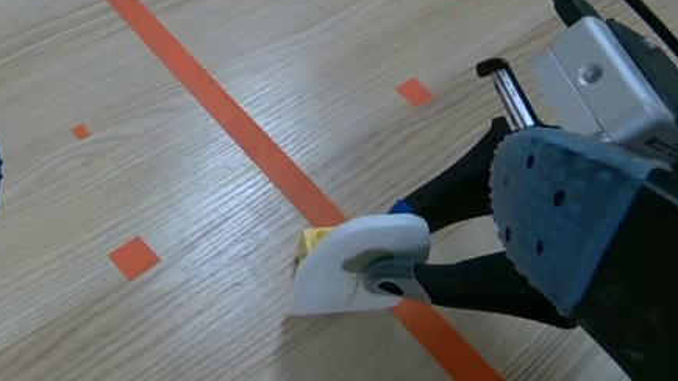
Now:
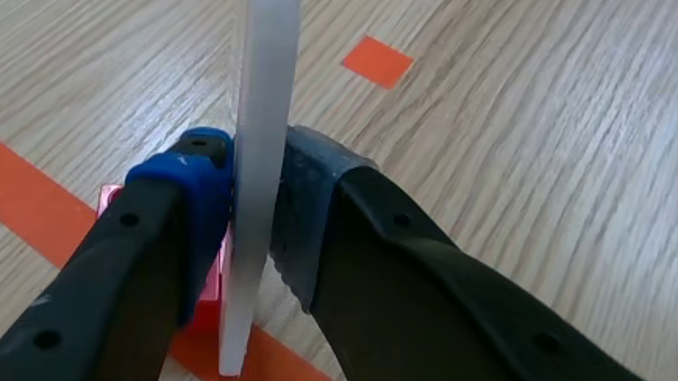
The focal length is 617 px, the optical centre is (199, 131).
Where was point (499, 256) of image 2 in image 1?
hidden
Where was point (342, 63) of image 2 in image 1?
[394, 89]
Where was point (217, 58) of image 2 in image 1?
[330, 69]
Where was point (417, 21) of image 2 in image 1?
[443, 78]
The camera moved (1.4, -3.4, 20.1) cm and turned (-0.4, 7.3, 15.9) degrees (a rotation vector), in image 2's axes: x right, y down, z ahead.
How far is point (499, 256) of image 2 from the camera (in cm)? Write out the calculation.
Same point in image 1: hidden, so can't triangulate
Estimated depth ≈ 16.6 cm
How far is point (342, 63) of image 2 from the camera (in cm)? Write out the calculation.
Same point in image 1: (394, 89)
Lens distortion: small
Without the rotation = (394, 89) rotated by (0.4, -7.3, -15.9) degrees = (293, 46)
Parallax in x = 293 - 342 = -49 px
Pixels from centre = 293 - 199 = 94 px
Depth = (focal length × move right - pixels from centre × move ahead) / parallax = (617 × 1.4 - 94 × 20.1) / (-49) = (863.8 - 1889.4) / (-49) = -1025.6 / (-49) = 20.9 cm
